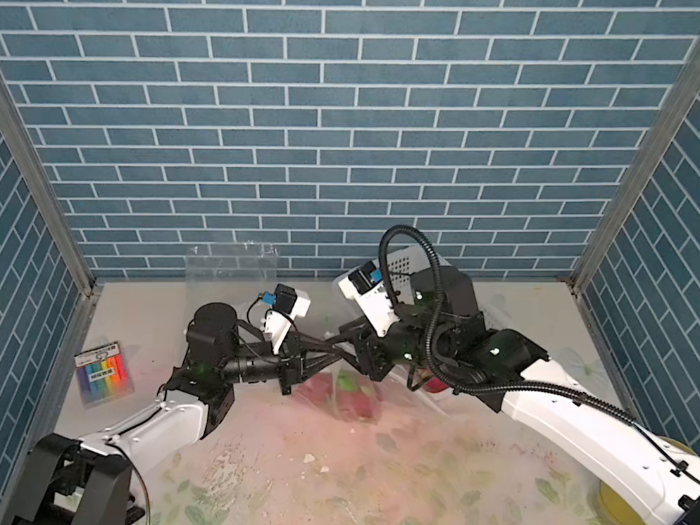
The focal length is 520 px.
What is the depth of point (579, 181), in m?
1.069
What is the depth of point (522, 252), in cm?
121.3
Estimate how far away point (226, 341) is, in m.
0.687
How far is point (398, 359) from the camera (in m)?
0.665
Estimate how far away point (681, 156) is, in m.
0.942
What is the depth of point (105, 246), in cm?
119.6
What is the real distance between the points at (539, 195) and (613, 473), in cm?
76.6
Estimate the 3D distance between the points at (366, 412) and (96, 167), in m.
0.712
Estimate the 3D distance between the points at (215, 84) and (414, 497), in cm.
80.8
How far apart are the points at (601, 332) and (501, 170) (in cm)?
46.4
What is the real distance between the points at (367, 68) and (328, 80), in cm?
7.0
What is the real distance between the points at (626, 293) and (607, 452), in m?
0.768
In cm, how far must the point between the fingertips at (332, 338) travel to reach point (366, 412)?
19.4
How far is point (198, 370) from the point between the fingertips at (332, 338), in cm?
19.8
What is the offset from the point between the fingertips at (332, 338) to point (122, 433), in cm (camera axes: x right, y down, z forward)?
-22.6, 9.4, -22.2
